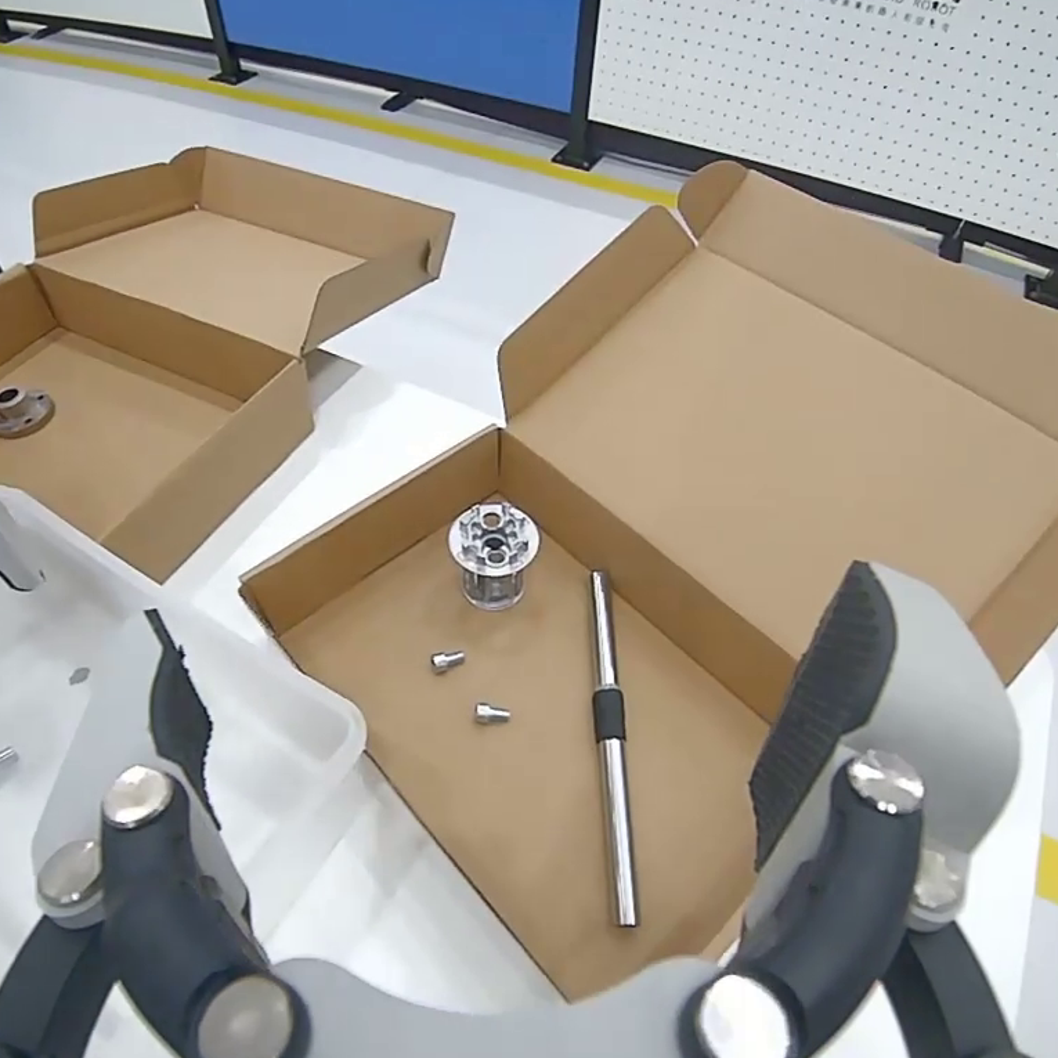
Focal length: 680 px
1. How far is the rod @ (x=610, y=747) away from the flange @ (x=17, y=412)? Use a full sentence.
As the crow flies, the rod @ (x=610, y=747) to the flange @ (x=17, y=412) is 0.54m.
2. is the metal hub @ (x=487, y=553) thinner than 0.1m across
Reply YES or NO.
YES.
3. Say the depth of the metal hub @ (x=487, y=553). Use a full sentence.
From the viewpoint of this photo, the metal hub @ (x=487, y=553) is 0.42m away.
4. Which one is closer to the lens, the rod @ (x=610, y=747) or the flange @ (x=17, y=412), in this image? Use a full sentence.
Of the rod @ (x=610, y=747) and the flange @ (x=17, y=412), the shallower in depth is the rod.
